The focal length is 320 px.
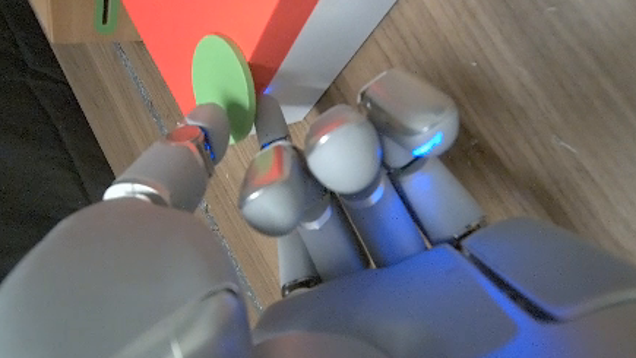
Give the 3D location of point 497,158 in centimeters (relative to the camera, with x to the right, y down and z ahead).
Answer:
(8.5, -0.9, 15.8)

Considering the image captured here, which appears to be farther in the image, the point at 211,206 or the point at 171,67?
the point at 211,206

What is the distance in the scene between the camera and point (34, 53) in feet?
2.080

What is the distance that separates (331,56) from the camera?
0.581 ft

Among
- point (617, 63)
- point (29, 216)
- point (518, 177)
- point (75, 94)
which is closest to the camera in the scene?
point (617, 63)

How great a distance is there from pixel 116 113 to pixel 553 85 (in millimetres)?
538

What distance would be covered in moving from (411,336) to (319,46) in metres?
0.134

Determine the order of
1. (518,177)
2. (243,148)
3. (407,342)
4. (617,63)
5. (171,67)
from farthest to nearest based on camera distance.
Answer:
(243,148) → (171,67) → (518,177) → (617,63) → (407,342)

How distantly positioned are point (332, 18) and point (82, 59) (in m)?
0.555

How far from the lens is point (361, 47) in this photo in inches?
7.40

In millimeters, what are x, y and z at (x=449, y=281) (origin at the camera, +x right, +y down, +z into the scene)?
(29, 21, 71)

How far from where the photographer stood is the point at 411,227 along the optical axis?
0.096 metres

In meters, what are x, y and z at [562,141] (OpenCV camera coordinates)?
(0.102, -0.014, 0.141)

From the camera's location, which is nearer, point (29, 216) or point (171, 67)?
point (171, 67)

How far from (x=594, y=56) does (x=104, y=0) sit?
36.5 cm

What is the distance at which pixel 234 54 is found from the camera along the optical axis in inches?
5.42

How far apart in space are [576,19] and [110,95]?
0.544m

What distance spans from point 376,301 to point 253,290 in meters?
0.305

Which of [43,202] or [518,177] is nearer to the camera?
[518,177]

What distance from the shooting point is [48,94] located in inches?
24.32

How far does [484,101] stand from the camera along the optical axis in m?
0.155

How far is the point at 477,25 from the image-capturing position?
149mm

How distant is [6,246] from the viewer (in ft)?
1.630
